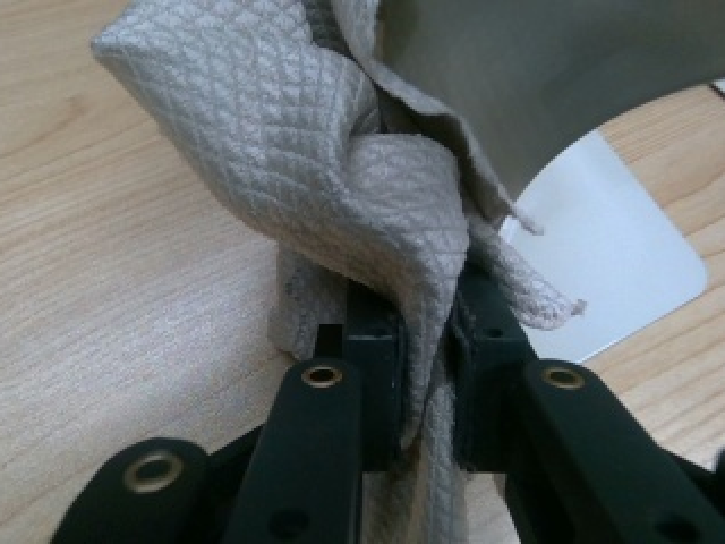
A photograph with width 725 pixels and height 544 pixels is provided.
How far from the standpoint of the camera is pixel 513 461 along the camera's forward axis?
0.074 metres

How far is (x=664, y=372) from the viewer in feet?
0.449

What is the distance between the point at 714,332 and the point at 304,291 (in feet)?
0.403

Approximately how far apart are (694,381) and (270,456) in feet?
0.432

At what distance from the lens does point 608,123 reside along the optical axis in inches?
6.82

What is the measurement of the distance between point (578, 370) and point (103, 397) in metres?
0.107

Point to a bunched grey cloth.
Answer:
[338,184]

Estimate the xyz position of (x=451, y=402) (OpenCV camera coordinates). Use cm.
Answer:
(1.5, 2.2, 8.3)

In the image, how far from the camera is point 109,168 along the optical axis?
0.475ft

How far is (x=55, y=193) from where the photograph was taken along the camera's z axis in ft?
0.459

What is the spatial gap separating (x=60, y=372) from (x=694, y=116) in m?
0.221

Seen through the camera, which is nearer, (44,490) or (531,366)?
(531,366)

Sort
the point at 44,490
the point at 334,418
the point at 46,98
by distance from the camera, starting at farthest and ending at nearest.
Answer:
the point at 46,98, the point at 44,490, the point at 334,418

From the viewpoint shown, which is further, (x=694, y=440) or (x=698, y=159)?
(x=698, y=159)

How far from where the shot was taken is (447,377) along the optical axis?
0.084m

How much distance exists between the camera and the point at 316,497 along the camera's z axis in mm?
51

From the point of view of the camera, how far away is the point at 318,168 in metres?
0.074

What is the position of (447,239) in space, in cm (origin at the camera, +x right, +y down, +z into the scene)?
(1.3, -0.5, 7.8)
